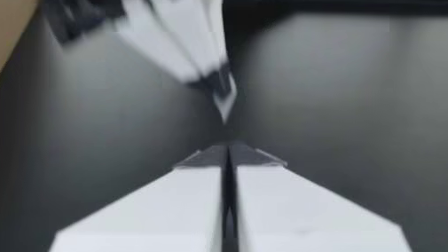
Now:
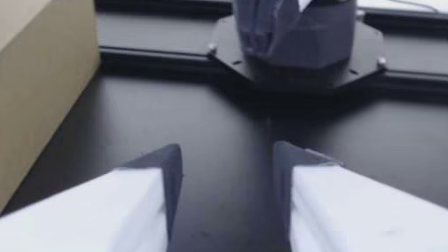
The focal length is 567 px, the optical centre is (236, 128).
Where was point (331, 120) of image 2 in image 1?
[255, 27]
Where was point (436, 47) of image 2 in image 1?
out of view
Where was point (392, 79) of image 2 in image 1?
out of view
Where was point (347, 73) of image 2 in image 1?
out of view
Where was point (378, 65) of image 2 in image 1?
out of view
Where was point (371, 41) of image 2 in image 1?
out of view
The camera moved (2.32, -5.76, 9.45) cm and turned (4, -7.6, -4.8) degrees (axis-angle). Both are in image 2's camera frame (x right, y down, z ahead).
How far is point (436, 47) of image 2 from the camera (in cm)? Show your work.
Match in image 1: out of view, so can't triangulate
Depth ≈ 70.0 cm
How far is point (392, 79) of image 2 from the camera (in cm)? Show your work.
Match in image 1: out of view, so can't triangulate
Depth ≈ 62.0 cm
